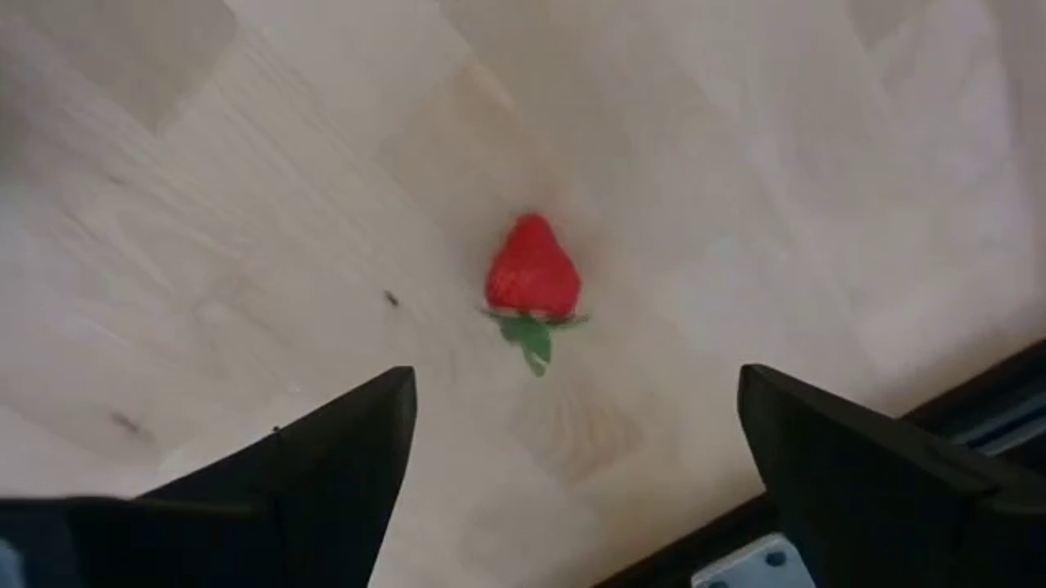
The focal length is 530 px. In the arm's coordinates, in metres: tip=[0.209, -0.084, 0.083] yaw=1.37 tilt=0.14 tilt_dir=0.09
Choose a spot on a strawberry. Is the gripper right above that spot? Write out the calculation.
Strawberry: at (531, 275)
Spot straight below the gripper: (548, 242)
Gap right in the image: about -0.006 m
Gap up in the image: about -0.006 m
Image right, in the arm's axes = (cos(yaw), sin(yaw)) = (cos(1.37), sin(1.37)) = (0.199, 0.980)
Image up, in the arm's axes = (-sin(yaw), cos(yaw)) = (-0.980, 0.199)
Move = gap right * image right + gap up * image up = -0.006 * (0.199, 0.980) + (-0.006) * (-0.980, 0.199) = (0.005, -0.007) m
Target = tip + move = (0.209, -0.084) + (0.005, -0.007) = (0.214, -0.091) m
Distance to move = sqrt(0.005^2 + (-0.007)^2) = 0.009 m
Lined up (within 0.02 m)? 0.009 < 0.02, so yes
